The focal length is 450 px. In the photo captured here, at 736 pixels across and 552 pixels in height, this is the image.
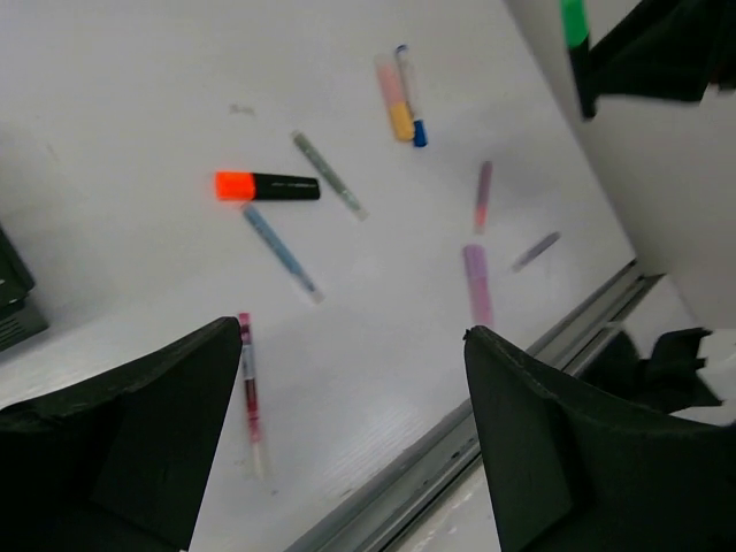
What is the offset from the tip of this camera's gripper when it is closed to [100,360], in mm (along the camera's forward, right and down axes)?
(195, -200, 45)

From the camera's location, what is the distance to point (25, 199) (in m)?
0.35

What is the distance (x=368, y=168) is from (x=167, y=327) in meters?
0.28

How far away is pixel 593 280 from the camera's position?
27.06 inches

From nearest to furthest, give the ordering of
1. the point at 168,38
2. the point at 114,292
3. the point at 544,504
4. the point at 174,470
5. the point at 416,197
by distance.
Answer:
the point at 544,504, the point at 174,470, the point at 114,292, the point at 168,38, the point at 416,197

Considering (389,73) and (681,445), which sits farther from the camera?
(389,73)

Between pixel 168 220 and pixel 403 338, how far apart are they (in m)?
0.26

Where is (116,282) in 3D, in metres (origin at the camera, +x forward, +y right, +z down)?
(0.364, -0.204, 0.002)

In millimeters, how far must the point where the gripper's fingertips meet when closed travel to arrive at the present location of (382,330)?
330

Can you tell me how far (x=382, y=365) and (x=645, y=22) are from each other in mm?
357

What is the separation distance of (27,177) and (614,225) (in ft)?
2.61

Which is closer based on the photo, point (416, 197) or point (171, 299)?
point (171, 299)

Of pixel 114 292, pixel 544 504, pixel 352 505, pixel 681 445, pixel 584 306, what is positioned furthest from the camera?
pixel 584 306

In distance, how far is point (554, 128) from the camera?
742mm

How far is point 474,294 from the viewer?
1.812 ft

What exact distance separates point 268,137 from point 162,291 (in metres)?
0.19

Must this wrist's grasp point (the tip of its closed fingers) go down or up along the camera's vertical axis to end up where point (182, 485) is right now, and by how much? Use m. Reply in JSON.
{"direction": "down", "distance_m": 0.032}

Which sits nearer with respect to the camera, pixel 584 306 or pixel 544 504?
pixel 544 504

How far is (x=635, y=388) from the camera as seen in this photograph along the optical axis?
0.56 m

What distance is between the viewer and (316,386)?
425 mm

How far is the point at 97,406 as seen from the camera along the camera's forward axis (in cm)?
7.6

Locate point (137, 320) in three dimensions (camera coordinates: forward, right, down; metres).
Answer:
(0.365, -0.187, 0.033)

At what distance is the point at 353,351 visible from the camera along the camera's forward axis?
1.489 ft

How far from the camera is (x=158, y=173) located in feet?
1.32

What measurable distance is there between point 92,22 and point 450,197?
1.364 ft

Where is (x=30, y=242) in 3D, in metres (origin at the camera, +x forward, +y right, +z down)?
(0.342, -0.258, -0.029)

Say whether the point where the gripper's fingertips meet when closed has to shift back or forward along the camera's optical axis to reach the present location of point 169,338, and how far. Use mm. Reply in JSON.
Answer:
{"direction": "forward", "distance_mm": 223}
